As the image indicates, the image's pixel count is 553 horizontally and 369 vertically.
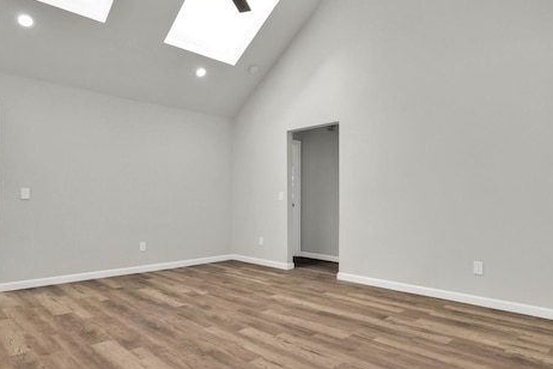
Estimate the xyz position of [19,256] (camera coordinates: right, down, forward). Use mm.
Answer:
(-2924, 830, 4009)

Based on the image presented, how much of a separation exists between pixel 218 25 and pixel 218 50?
12.6 inches

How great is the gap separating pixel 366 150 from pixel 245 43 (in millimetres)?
2284

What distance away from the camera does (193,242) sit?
563 cm

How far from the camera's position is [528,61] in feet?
10.8

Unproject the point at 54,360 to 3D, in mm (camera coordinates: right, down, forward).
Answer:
(-1422, 1124, 2212)

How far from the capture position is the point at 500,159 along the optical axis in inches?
134

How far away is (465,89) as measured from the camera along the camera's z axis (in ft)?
12.0

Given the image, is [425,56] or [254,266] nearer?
[425,56]

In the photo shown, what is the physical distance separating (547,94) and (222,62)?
382cm

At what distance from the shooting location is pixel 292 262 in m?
5.38

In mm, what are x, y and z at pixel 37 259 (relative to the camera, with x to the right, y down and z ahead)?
(-2803, 883, 4132)

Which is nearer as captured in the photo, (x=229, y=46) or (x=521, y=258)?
(x=521, y=258)

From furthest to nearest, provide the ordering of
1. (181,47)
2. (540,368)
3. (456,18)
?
(181,47), (456,18), (540,368)

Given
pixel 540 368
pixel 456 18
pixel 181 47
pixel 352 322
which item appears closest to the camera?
pixel 540 368

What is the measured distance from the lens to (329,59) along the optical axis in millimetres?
4846

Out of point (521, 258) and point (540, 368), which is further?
point (521, 258)

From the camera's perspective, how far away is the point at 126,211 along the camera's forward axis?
16.1 ft

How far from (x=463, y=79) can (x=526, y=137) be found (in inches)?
32.5

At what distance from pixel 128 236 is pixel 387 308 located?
3507mm

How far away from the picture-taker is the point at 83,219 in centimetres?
452

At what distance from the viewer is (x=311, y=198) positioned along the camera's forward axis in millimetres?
6559

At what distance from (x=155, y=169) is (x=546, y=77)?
4.63 meters
